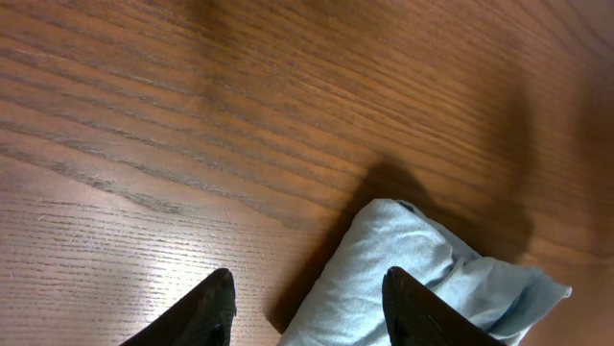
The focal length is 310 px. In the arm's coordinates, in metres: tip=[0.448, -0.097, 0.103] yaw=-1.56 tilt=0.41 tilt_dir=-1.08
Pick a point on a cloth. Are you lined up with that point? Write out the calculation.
Cloth: pixel (504, 294)
Where the gripper would land: (244, 182)
Offset right in the image ≈ 0.188 m
Offset up in the image ≈ -0.095 m
Image right, in the arm's axes = (cos(yaw), sin(yaw)) = (cos(-1.56), sin(-1.56)) = (0.011, -1.000)
Image up, in the arm's axes = (-sin(yaw), cos(yaw)) = (1.000, 0.011)
Move = offset right × image right + offset up × image up = 0.188 × (0.011, -1.000) + (-0.095) × (1.000, 0.011) = (-0.093, -0.189) m
Goal = tip + move = (0.448, -0.097) + (-0.093, -0.189) = (0.355, -0.286) m
Length of the move = √((-0.093)² + (-0.189)²) = 0.211 m
Lined up (within 0.02 m)? 0.211 ≥ 0.02, so no
